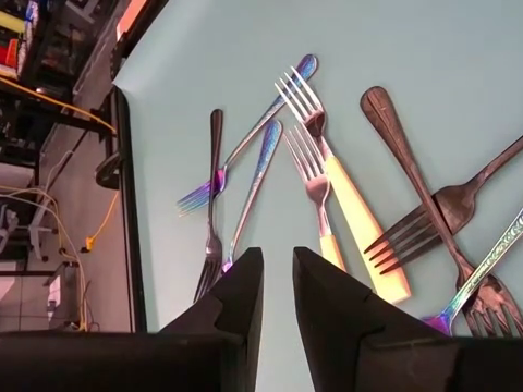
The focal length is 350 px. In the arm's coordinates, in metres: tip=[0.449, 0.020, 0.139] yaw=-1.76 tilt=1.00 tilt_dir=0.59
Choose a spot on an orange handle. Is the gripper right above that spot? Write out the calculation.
Orange handle: pixel (390, 286)
Where the gripper would land: (446, 279)
Gap right in the image ≈ -0.030 m
Gap up in the image ≈ -0.003 m
Image right, in the arm's axes = (cos(yaw), sin(yaw)) = (cos(-1.76), sin(-1.76)) = (-0.188, -0.982)
Image up, in the arm's axes = (-sin(yaw), cos(yaw)) = (0.982, -0.188)
Move = gap right × image right + gap up × image up = -0.030 × (-0.188, -0.982) + (-0.003) × (0.982, -0.188) = (0.003, 0.030) m
New position = tip + move = (0.449, 0.020) + (0.003, 0.030) = (0.452, 0.050) m
Length of the move = √(0.003² + 0.030²) = 0.030 m
Lined up (within 0.02 m)? 0.030 ≥ 0.02, so no
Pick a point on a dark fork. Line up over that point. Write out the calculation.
Dark fork: pixel (412, 237)
Where the gripper would land: (446, 279)
Gap right in the image ≈ -0.014 m
Gap up in the image ≈ 0.025 m
Image right, in the arm's axes = (cos(yaw), sin(yaw)) = (cos(-1.76), sin(-1.76)) = (-0.188, -0.982)
Image up, in the arm's axes = (-sin(yaw), cos(yaw)) = (0.982, -0.188)
Move = gap right × image right + gap up × image up = -0.014 × (-0.188, -0.982) + 0.025 × (0.982, -0.188) = (0.027, 0.009) m
New position = tip + move = (0.449, 0.020) + (0.027, 0.009) = (0.476, 0.029) m
Length of the move = √(0.027² + 0.009²) = 0.028 m
Lined up already (within 0.02 m)? 0.028 ≥ 0.02, so no
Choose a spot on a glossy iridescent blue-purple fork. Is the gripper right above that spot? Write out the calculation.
Glossy iridescent blue-purple fork: pixel (194, 200)
Where the gripper would land: (446, 279)
Gap right in the image ≈ -0.243 m
Gap up in the image ≈ 0.099 m
Image right, in the arm's axes = (cos(yaw), sin(yaw)) = (cos(-1.76), sin(-1.76)) = (-0.188, -0.982)
Image up, in the arm's axes = (-sin(yaw), cos(yaw)) = (0.982, -0.188)
Move = gap right × image right + gap up × image up = -0.243 × (-0.188, -0.982) + 0.099 × (0.982, -0.188) = (0.143, 0.220) m
New position = tip + move = (0.449, 0.020) + (0.143, 0.220) = (0.592, 0.240) m
Length of the move = √(0.143² + 0.220²) = 0.262 m
Lined up (within 0.02 m)? 0.262 ≥ 0.02, so no
